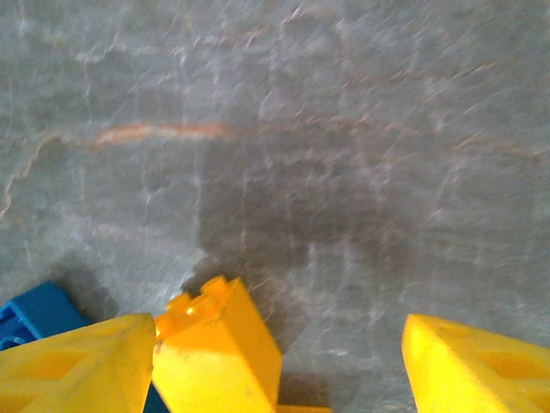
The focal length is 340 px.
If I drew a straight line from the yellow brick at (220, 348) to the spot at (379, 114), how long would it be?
0.096 metres.
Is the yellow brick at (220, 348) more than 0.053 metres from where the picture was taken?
Yes.
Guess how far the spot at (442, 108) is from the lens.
0.117 metres.
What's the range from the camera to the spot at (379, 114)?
0.120 metres.
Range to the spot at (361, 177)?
0.124 metres.
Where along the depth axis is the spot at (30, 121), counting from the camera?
0.132 metres.
